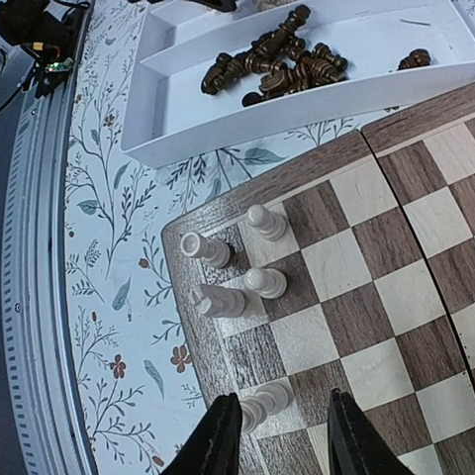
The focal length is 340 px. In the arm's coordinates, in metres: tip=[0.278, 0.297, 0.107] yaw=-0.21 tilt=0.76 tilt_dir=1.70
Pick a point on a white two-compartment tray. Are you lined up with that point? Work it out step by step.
White two-compartment tray: at (164, 103)
Going straight down, the gripper lands at: (325, 373)
Gap right in the image: about -0.136 m
Gap up in the image: about 0.216 m
Image right, in the arm's axes = (cos(yaw), sin(yaw)) = (cos(-0.21), sin(-0.21)) = (0.978, -0.208)
Image up, in the arm's axes = (-sin(yaw), cos(yaw)) = (0.208, 0.978)
Move = gap right * image right + gap up * image up = -0.136 * (0.978, -0.208) + 0.216 * (0.208, 0.978) = (-0.088, 0.240) m
Target = tip + move = (0.278, 0.297) + (-0.088, 0.240) = (0.190, 0.537) m
Distance to move = sqrt((-0.088)^2 + 0.240^2) = 0.256 m
Lined up (within 0.02 m)? 0.256 >= 0.02, so no
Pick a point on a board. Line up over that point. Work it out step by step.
Board: at (432, 256)
Going straight down, the gripper lands at: (325, 373)
Gap right in the image: about 0.059 m
Gap up in the image: about 0.055 m
Image right, in the arm's axes = (cos(yaw), sin(yaw)) = (cos(-0.21), sin(-0.21)) = (0.978, -0.208)
Image up, in the arm's axes = (-sin(yaw), cos(yaw)) = (0.208, 0.978)
Move = gap right * image right + gap up * image up = 0.059 * (0.978, -0.208) + 0.055 * (0.208, 0.978) = (0.069, 0.042) m
Target = tip + move = (0.278, 0.297) + (0.069, 0.042) = (0.347, 0.339) m
Distance to move = sqrt(0.069^2 + 0.042^2) = 0.081 m
Lined up already (within 0.02 m)? 0.081 >= 0.02, so no
